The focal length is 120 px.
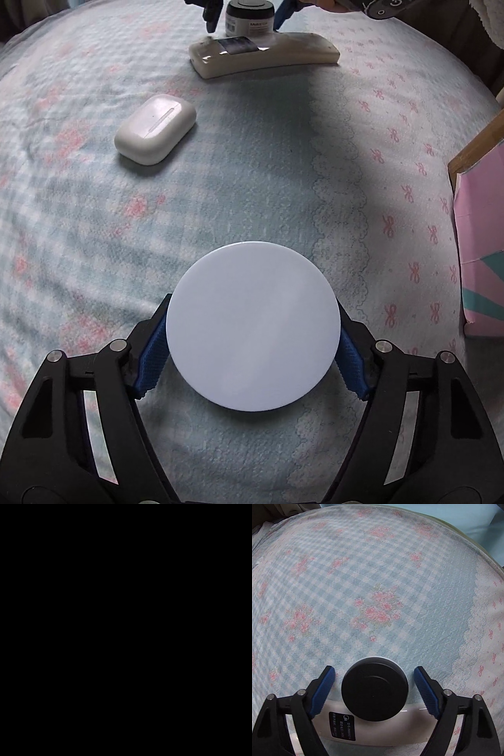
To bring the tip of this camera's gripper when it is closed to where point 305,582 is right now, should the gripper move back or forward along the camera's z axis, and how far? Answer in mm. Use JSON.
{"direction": "forward", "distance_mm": 21}

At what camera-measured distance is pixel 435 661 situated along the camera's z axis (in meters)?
0.121

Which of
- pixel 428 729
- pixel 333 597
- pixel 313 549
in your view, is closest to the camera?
pixel 428 729

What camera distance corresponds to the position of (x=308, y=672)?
12.3 cm

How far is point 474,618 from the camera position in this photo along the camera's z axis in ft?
0.424

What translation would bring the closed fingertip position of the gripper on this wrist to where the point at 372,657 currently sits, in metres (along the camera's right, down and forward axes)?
(-0.002, -0.016, -0.012)

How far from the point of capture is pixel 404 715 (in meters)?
0.097

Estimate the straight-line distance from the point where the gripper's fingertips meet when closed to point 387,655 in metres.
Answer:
0.022

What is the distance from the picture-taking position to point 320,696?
0.072 meters

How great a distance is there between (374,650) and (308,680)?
93mm

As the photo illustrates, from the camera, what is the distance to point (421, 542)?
15.8 cm

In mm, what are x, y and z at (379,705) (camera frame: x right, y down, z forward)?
(1, 55, 74)

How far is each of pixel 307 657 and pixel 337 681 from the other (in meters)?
0.048

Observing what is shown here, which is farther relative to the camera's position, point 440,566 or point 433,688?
point 440,566

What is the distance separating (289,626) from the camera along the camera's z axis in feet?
0.444

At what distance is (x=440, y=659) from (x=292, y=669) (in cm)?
19.0

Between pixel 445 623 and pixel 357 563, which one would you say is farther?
pixel 357 563

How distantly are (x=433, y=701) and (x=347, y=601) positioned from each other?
13.4 centimetres

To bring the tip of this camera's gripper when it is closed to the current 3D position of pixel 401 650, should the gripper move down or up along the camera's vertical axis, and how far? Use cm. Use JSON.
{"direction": "up", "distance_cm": 2.2}

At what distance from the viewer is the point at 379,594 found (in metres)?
0.139

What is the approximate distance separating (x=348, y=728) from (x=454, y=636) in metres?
0.164

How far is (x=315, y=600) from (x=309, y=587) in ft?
0.094

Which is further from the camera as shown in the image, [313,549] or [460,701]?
[313,549]

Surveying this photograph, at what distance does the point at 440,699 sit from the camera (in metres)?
0.062

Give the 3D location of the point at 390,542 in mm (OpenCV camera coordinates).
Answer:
(22, -146, 158)

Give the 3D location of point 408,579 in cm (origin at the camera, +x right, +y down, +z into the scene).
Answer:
(4.0, -6.7, 14.2)

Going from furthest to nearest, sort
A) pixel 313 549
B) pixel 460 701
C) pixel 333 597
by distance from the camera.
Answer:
pixel 313 549 > pixel 333 597 > pixel 460 701
